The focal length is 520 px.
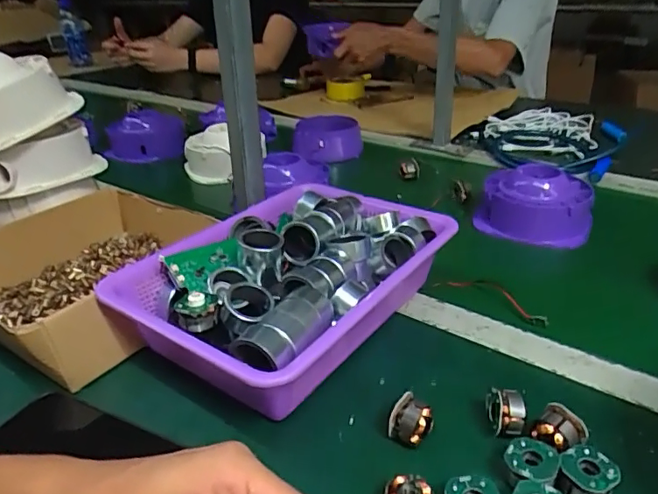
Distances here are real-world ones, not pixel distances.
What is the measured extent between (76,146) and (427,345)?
1.352ft

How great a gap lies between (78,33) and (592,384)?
59.94 inches

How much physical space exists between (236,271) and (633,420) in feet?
1.045

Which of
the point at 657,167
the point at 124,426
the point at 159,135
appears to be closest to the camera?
the point at 124,426

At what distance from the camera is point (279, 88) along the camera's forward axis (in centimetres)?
109.0

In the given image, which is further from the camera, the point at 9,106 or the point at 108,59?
the point at 108,59

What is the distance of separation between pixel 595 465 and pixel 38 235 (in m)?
0.601

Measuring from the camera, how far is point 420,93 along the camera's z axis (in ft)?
3.491

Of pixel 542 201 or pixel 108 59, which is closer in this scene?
pixel 542 201

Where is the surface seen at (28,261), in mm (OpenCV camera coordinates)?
(-351, 17, 618)

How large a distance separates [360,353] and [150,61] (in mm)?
1013

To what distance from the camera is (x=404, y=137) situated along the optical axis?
36.03 inches

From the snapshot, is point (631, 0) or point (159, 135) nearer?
point (159, 135)

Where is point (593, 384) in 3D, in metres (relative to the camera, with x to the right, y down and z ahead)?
(0.208, 0.108, 0.399)

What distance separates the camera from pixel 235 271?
16.89 inches

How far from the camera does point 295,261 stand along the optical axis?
457 millimetres

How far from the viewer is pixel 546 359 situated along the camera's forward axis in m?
0.424

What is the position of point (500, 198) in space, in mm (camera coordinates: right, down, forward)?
(212, -60, 630)

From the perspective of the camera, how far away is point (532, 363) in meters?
0.420

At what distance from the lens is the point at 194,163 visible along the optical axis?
786 millimetres

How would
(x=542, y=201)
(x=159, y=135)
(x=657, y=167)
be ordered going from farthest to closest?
(x=159, y=135) → (x=657, y=167) → (x=542, y=201)

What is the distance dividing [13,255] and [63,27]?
1.086 meters

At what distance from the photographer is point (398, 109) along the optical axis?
41.16 inches
